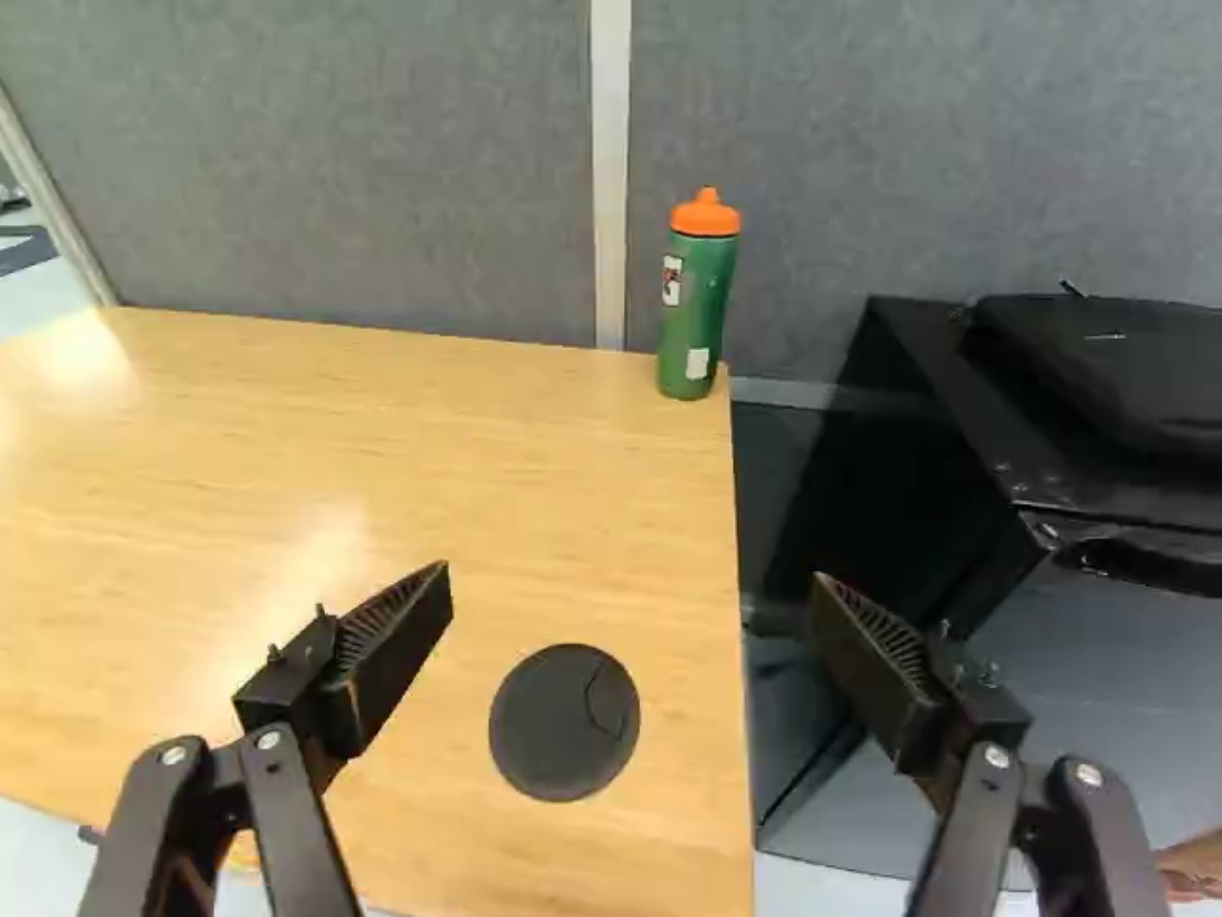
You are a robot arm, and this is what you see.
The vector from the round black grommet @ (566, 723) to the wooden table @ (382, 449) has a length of 346 millimeters.
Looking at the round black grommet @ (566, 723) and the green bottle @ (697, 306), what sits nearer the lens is the round black grommet.
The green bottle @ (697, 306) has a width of 68 millimeters.
